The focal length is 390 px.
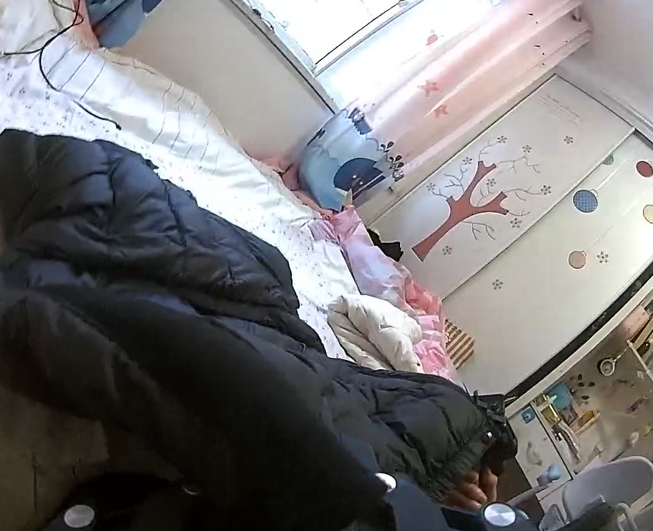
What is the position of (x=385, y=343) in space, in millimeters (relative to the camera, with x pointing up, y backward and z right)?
(-172, -845, 135)

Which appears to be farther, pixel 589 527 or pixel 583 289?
pixel 583 289

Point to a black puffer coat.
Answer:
[162, 297]

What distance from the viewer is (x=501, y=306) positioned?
170.0cm

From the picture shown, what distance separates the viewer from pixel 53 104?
54.6 centimetres

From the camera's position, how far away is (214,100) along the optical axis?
1.250 m

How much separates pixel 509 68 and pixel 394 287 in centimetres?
129.8

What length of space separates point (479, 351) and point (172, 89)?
1639 mm

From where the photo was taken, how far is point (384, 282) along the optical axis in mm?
1315

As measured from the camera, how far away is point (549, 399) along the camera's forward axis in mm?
1520

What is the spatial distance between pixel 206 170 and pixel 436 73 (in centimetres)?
111.9

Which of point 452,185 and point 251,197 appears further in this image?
point 452,185

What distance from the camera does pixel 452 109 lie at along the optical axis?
167.5cm

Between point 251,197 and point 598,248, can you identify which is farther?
point 598,248

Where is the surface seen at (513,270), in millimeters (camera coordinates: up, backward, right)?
(-3, -1726, 915)

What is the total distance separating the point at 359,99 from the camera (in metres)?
1.495

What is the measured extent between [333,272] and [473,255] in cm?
92.6

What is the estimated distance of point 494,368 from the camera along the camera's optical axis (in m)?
1.616
